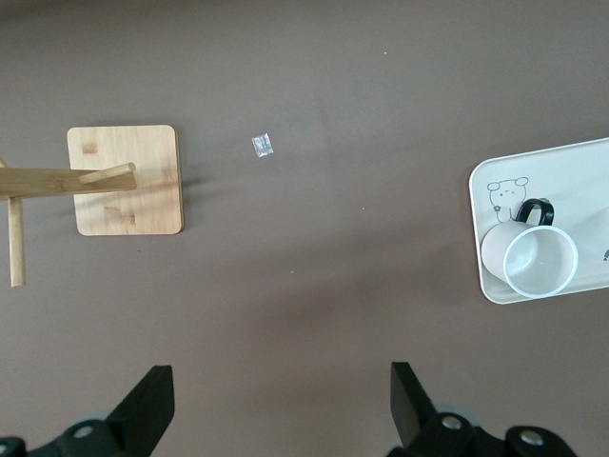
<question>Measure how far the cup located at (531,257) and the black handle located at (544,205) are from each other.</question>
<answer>9.5 centimetres</answer>
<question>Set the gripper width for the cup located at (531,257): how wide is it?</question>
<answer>9.4 centimetres</answer>
